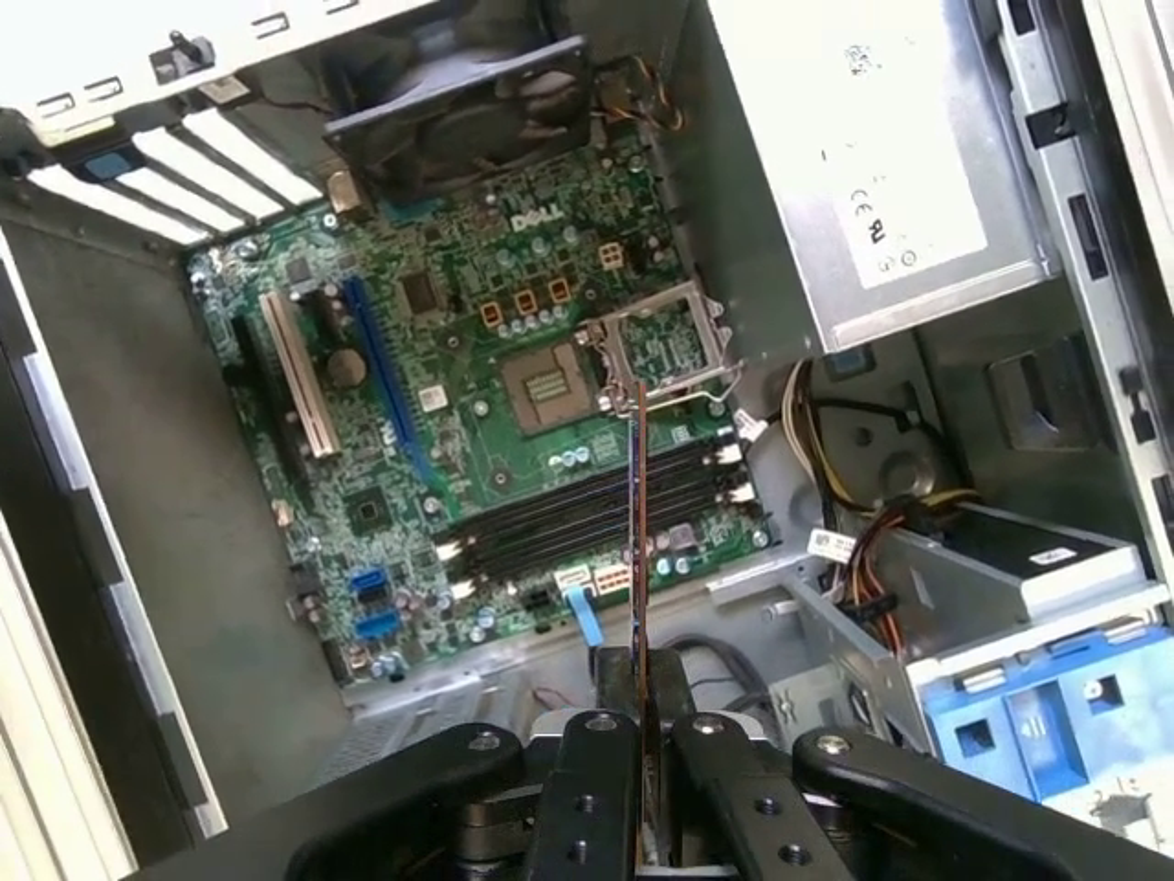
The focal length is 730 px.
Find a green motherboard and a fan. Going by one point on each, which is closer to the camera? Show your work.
Green motherboard: pixel (433, 316), depth ≈ 37.4 cm
Fan: pixel (466, 96), depth ≈ 24.4 cm
Compare the depths: 24.4 < 37.4
Closer to the camera: fan
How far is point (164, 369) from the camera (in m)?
0.334
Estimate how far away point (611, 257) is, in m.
0.363
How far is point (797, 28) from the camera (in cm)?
22.8
